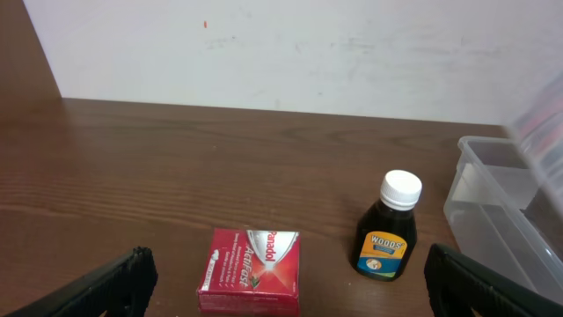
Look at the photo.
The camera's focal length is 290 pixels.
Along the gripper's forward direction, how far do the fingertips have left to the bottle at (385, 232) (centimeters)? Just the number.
12.3

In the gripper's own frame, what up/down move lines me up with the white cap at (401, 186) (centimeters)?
4.8 down

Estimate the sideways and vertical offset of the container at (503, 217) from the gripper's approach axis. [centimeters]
19.1 to the right; 8.0 down

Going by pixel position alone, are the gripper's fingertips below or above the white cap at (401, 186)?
Below.

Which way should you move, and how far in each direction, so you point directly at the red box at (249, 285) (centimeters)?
2.8 to the left; 12.7 down

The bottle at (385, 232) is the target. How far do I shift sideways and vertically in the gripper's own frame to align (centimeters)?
8.9 to the right; 9.2 down

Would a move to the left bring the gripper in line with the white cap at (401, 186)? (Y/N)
N.

